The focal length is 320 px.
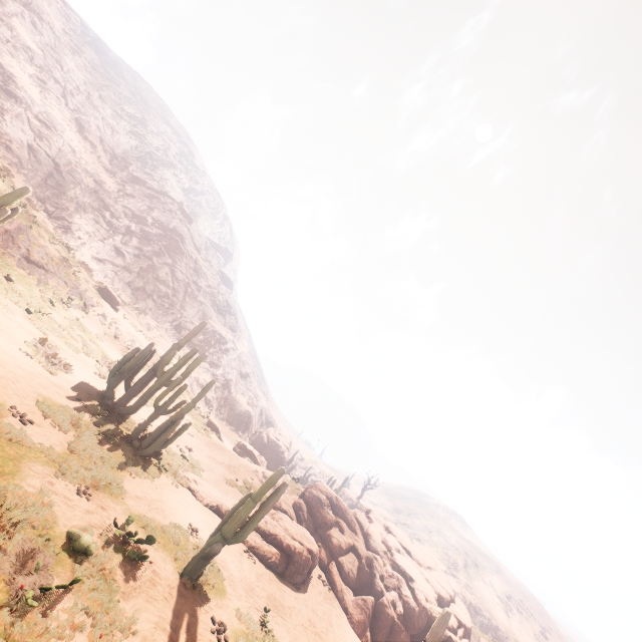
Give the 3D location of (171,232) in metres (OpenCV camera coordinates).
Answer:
(-24.53, -14.52, 52.50)

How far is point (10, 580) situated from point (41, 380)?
28.1ft

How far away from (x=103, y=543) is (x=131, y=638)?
6.32ft

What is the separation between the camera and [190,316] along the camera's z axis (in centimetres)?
4659

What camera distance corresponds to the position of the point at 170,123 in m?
79.6

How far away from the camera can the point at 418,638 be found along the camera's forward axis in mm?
15469

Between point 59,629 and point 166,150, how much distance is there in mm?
84736

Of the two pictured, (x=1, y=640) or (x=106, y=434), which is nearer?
(x=1, y=640)

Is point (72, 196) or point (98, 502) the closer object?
point (98, 502)

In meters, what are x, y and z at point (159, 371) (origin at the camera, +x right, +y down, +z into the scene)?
(-7.58, 2.38, 15.11)

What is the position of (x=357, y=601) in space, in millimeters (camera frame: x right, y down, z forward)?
(1813, 13879, 15891)

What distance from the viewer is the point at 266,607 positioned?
9.62 m

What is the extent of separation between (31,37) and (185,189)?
30964mm

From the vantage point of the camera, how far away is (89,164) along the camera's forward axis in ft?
153

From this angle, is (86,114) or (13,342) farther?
(86,114)

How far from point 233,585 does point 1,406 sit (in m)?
8.18

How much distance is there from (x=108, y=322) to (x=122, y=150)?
171ft

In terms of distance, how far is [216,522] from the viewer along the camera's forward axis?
12898 millimetres

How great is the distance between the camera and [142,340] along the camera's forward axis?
28.8 meters

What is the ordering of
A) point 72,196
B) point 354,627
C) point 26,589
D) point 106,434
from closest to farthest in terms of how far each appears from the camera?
point 26,589 → point 106,434 → point 354,627 → point 72,196

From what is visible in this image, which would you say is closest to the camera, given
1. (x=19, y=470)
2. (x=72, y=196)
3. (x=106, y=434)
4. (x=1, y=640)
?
(x=1, y=640)

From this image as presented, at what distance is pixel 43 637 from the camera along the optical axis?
4.54 m

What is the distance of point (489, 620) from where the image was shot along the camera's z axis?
48.3m
